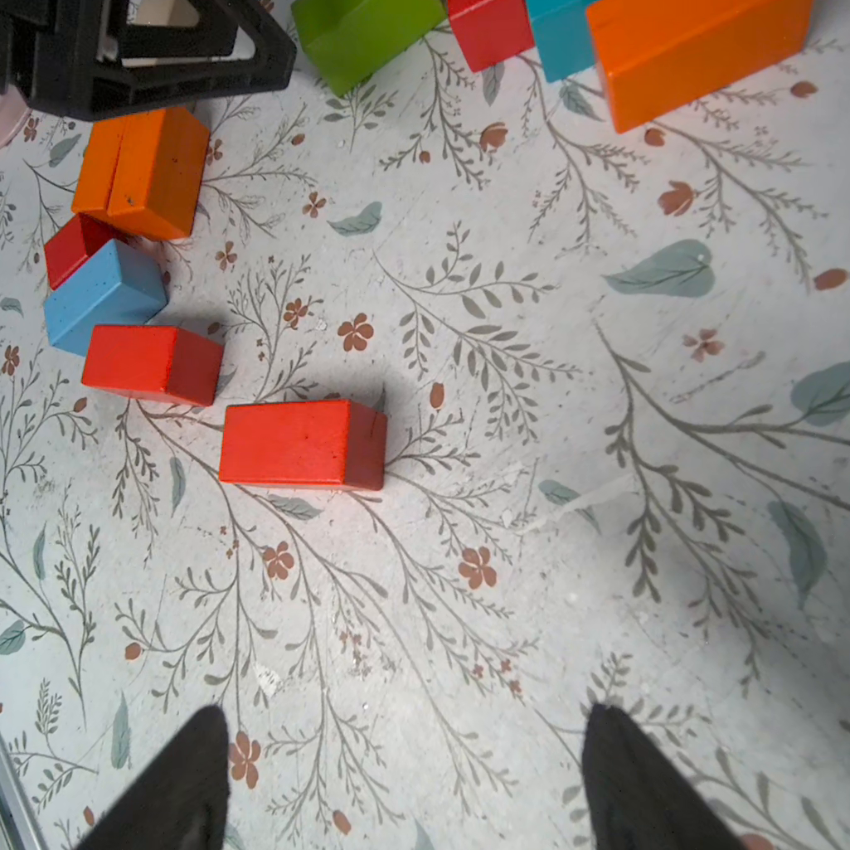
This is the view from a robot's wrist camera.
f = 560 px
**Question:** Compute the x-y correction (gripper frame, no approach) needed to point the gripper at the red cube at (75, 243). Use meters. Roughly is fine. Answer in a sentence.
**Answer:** To center the red cube at (75, 243) on the tool axis, the gripper moves 0.18 m to the left and 0.04 m up.

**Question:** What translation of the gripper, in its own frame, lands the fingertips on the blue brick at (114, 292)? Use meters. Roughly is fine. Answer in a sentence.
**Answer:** Seen from the gripper's frame, the fingertips reach the blue brick at (114, 292) by moving 0.15 m to the left, 0.02 m up and 0.21 m forward.

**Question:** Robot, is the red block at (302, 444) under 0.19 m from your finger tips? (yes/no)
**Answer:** Yes.

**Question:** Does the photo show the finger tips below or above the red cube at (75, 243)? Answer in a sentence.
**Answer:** The finger tips appear below the red cube at (75, 243) in the photo.

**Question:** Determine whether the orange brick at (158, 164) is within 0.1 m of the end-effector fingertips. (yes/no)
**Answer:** No.

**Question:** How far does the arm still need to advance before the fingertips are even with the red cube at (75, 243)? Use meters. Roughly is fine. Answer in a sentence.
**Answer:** The axial distance from the jaws to the red cube at (75, 243) is 0.24 m.

